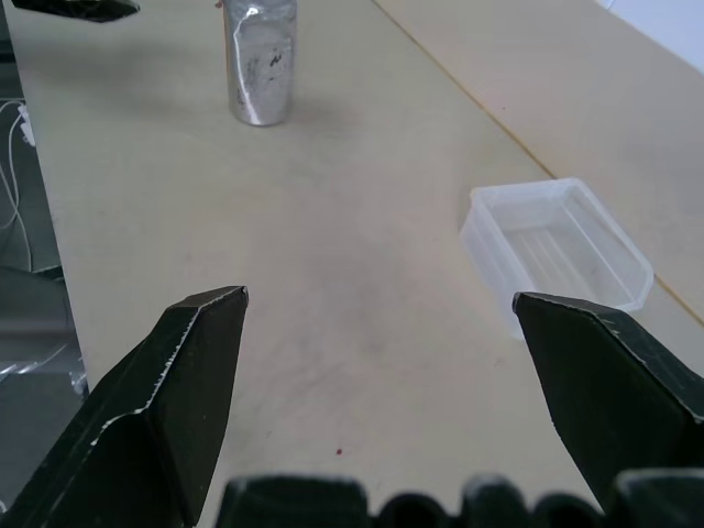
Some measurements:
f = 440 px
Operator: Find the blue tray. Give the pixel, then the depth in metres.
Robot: no blue tray visible
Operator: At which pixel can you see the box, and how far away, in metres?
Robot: 556,248, 0.338 metres
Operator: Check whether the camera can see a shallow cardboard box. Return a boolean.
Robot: false
